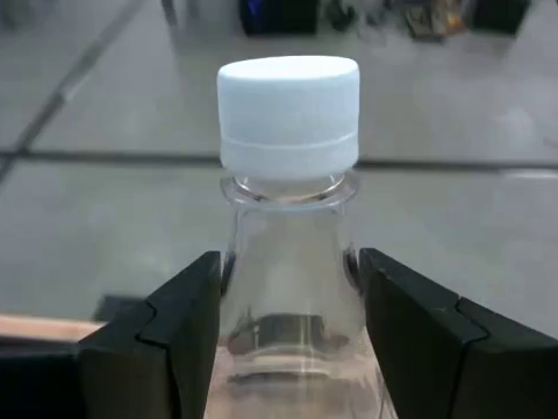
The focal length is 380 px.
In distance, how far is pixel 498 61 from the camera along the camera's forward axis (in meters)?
2.175

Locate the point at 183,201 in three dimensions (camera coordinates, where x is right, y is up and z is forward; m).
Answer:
(-0.399, 0.031, 1.553)

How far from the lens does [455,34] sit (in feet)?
7.812

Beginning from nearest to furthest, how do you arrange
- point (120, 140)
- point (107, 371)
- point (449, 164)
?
point (107, 371) → point (449, 164) → point (120, 140)

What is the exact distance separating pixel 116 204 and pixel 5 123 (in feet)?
3.151

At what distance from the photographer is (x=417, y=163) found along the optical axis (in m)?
1.675

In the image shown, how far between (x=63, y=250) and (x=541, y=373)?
5.295 feet

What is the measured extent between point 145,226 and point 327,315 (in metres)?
1.470

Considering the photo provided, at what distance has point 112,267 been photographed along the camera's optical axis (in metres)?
1.358

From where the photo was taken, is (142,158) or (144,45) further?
(144,45)

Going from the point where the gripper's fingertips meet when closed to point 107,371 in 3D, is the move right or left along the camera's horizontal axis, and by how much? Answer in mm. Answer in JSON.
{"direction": "left", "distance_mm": 24}

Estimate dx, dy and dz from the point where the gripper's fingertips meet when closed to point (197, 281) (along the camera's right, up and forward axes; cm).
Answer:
(-2.4, 0.2, -2.6)

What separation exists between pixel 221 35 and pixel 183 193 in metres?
1.386

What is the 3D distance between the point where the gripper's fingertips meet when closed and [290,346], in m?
0.024

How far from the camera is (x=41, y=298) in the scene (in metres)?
1.279

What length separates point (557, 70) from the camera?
6.896ft

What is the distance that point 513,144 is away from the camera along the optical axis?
1.734 m

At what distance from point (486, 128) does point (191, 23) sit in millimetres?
1978

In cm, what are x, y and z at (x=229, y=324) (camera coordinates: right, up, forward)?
(-1.5, -3.5, 11.4)

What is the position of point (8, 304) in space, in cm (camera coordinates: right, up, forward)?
(-94.4, -33.1, 126.8)

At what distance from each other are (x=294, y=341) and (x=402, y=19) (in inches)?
112.75

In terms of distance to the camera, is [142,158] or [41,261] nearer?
[41,261]

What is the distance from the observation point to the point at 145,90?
208.2 cm

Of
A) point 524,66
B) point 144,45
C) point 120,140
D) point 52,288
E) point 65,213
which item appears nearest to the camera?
point 52,288

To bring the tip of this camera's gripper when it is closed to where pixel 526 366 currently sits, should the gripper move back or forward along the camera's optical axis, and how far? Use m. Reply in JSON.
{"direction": "back", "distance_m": 0.058}

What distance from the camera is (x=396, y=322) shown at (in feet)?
0.279
